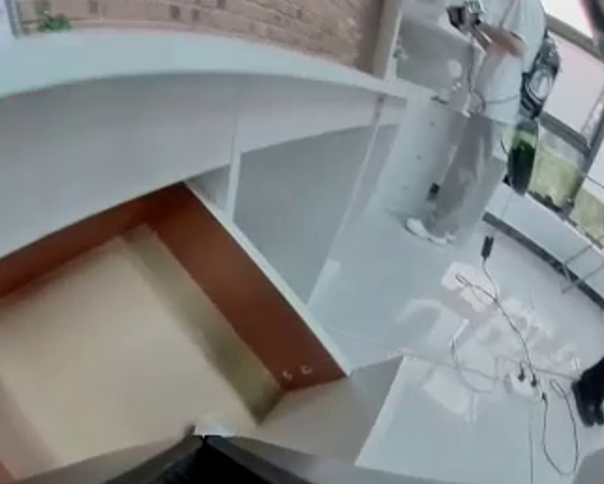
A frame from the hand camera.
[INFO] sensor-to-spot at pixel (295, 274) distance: 95cm
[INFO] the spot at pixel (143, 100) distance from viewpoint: 15cm
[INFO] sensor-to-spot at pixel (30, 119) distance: 9cm
